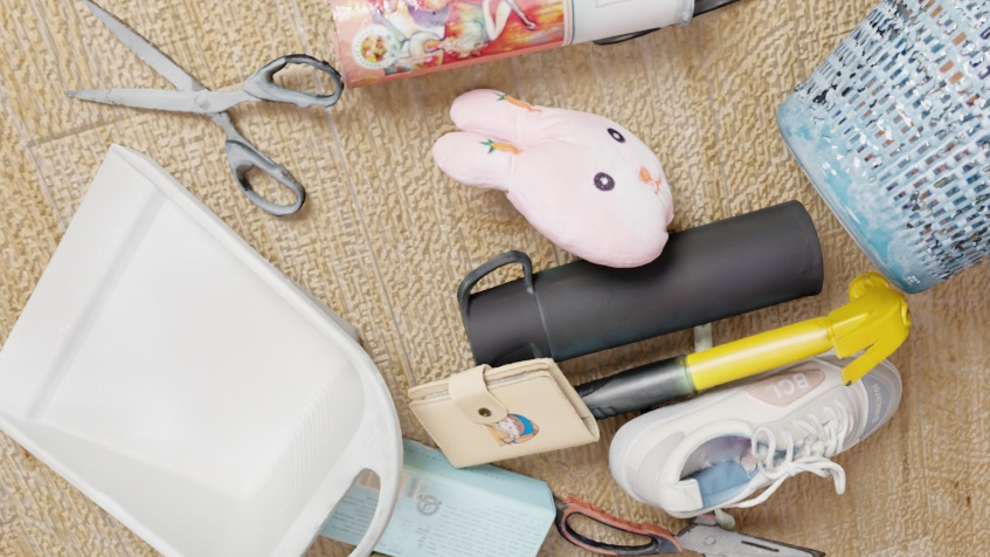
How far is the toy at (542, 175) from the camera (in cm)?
68.0
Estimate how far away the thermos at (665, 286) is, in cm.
73.2
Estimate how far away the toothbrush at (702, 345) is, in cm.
82.2
